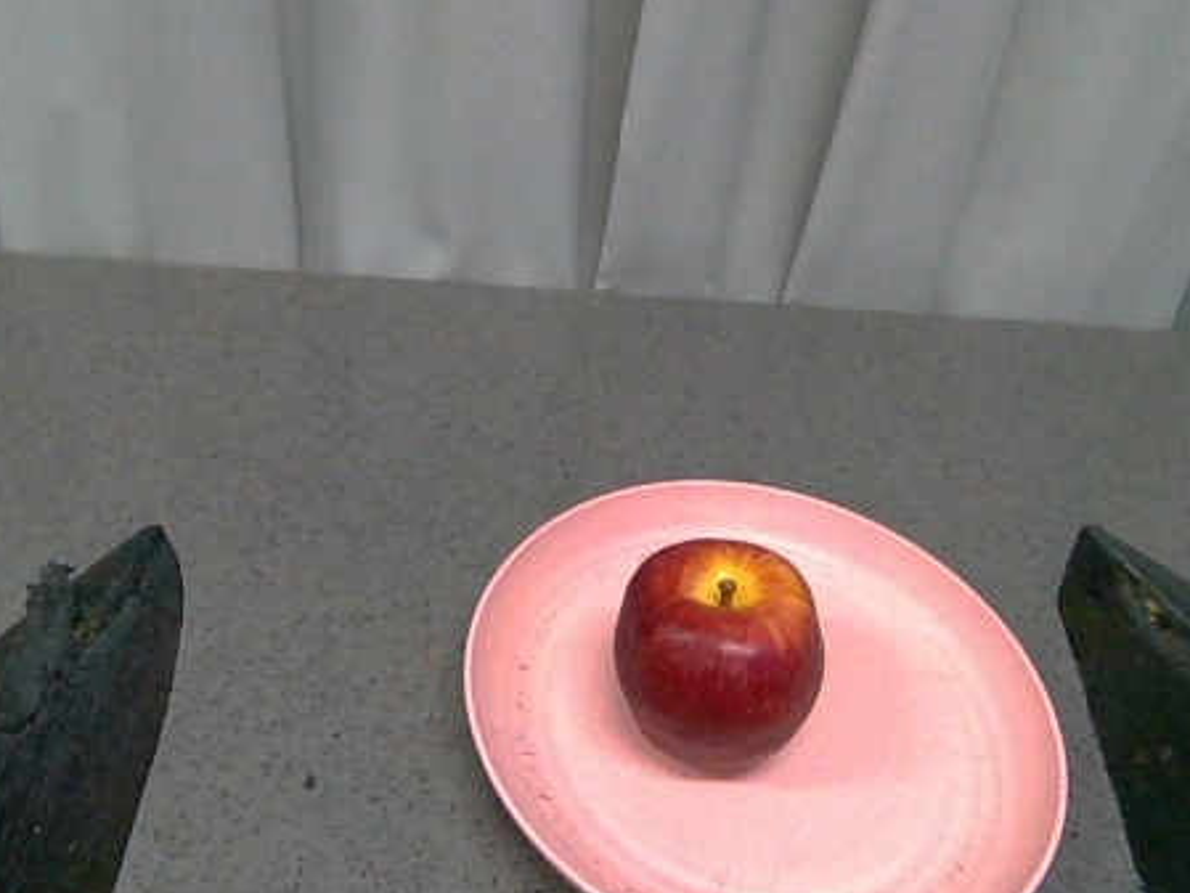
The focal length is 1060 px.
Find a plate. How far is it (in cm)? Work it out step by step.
Location: (894, 836)
Edge pixels: (485, 591), (1044, 871)
Size in the image = √((1044 - 485)² + (871 - 591)²) = 625 px
Real size ≈ 22.1 cm
Distance = focal length × real size / size in the image = 1060 × 22.1 / 625 = 37.5 cm
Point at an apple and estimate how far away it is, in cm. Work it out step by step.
Location: (716, 629)
Edge pixels: (696, 539), (742, 770)
Size in the image = √((742 - 696)² + (770 - 539)²) = 236 px
Real size ≈ 8.3 cm
Distance = focal length × real size / size in the image = 1060 × 8.3 / 236 = 37.3 cm
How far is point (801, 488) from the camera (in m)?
0.55
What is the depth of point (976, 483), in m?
0.57
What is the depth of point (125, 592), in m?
0.09
